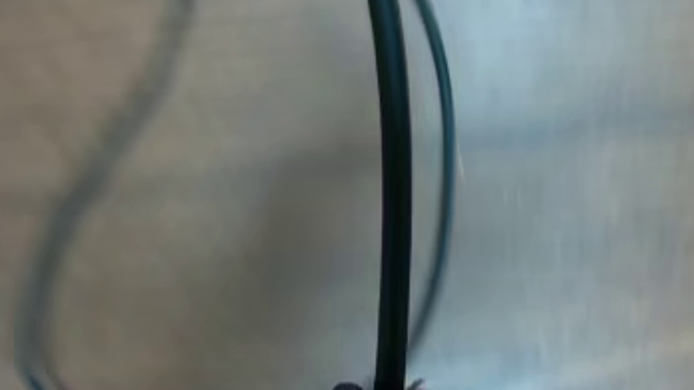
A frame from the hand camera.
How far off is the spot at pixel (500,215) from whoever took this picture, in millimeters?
236 mm
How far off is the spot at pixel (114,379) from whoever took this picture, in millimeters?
258 mm
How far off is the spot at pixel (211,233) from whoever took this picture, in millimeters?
246 mm
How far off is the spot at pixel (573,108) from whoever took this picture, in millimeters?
228 mm
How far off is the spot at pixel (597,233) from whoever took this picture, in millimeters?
235 mm
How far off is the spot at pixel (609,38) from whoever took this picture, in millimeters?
223 mm
